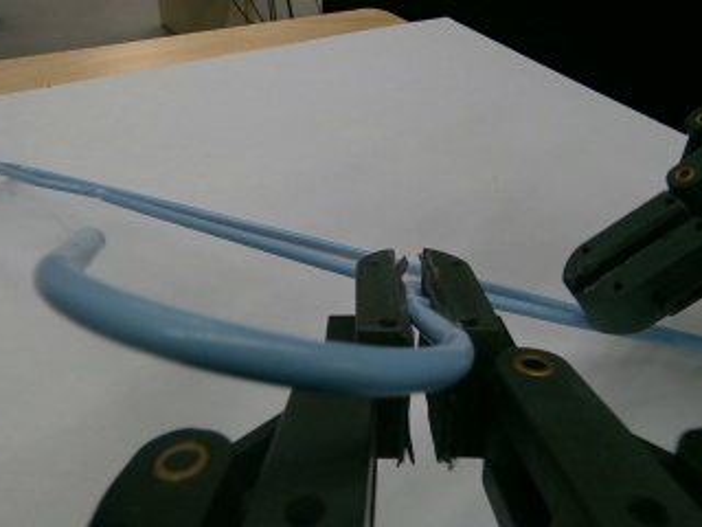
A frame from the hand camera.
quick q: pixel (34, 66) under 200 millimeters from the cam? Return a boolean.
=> False
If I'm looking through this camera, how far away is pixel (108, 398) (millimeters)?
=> 166 millimeters
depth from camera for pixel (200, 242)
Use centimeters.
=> 22.5 centimeters
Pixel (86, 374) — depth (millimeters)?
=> 171 millimeters
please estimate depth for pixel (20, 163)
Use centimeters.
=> 24.7 centimeters
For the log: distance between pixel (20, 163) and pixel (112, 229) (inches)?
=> 2.9 inches
